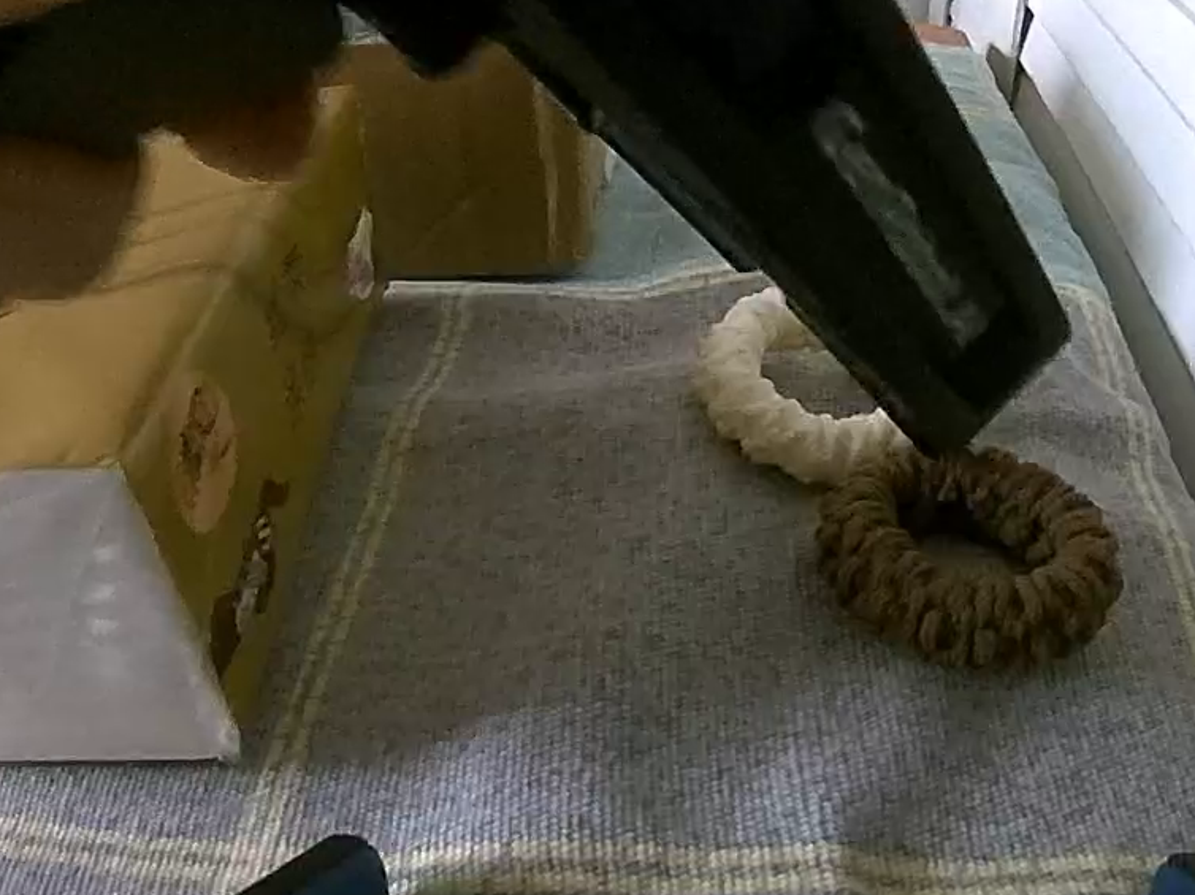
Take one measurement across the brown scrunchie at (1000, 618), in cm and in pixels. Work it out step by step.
Real size ~ 4.6 cm
Edges: (820, 562), (1116, 556)
Size in pixels = sqrt((1116 - 820)**2 + (562 - 556)**2) = 296 px
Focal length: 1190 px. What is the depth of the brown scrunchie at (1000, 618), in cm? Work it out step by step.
Depth = focal length * real size / size in pixels = 1190 * 4.6 / 296 = 18.5 cm
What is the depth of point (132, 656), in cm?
14.7
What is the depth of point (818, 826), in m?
0.159
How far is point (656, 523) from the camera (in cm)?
19.9
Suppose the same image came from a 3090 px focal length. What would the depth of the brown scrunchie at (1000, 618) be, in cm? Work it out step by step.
Depth = focal length * real size / size in pixels = 3090 * 4.6 / 296 = 48.0 cm
